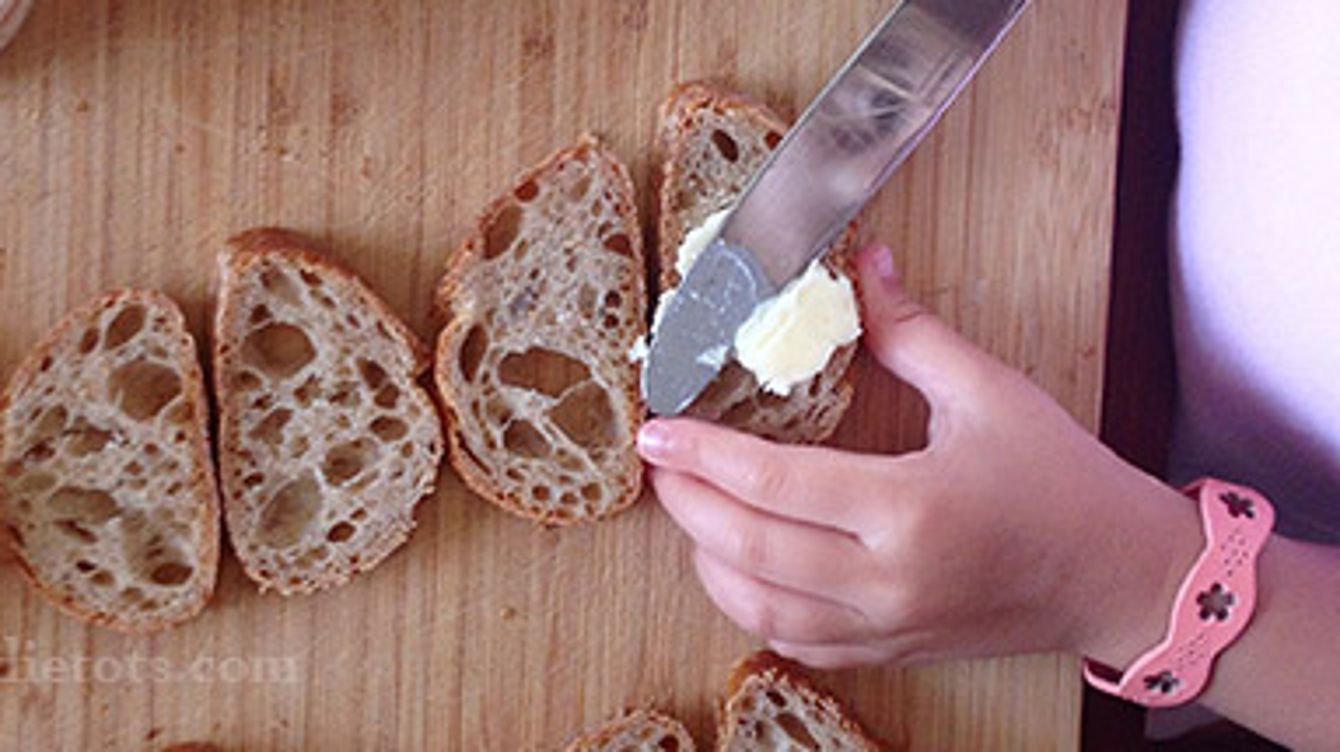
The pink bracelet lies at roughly 46.4cm from the camera.
